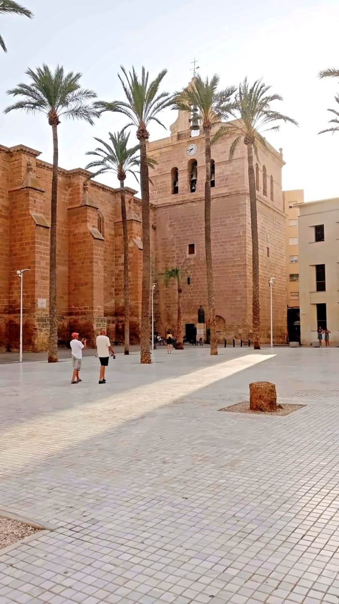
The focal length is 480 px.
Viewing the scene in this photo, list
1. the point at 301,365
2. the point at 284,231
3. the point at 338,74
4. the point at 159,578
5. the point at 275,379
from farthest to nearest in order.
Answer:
the point at 284,231 → the point at 338,74 → the point at 301,365 → the point at 275,379 → the point at 159,578

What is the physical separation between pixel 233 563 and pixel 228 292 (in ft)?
108

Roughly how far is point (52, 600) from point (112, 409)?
5.91 m

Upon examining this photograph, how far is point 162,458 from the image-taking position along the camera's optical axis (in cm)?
523

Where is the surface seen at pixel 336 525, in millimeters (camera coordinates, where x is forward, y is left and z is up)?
(3426, -1202, -1600)

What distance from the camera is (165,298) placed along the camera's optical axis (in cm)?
3959

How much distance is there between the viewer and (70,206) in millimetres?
32125

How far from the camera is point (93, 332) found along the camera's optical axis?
29.7 metres

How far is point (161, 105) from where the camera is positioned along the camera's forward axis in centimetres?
1992

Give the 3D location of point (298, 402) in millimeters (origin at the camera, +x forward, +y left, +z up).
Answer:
(8734, -2354, -1836)

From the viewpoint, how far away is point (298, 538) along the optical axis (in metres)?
3.21

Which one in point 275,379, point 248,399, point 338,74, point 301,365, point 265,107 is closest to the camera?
point 248,399

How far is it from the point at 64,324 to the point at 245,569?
28.8 m

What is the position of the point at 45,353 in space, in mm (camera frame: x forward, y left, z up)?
(25438, 6624, -2763)

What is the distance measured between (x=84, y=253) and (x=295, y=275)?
27350 millimetres

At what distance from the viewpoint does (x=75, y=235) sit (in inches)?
1246

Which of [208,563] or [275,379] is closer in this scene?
[208,563]

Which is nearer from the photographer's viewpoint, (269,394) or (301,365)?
(269,394)

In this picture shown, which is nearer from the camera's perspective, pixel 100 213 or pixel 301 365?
pixel 301 365

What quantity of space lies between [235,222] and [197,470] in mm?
32428

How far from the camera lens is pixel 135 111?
19.8 m

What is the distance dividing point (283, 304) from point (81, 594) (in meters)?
40.8

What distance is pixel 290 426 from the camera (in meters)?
6.76
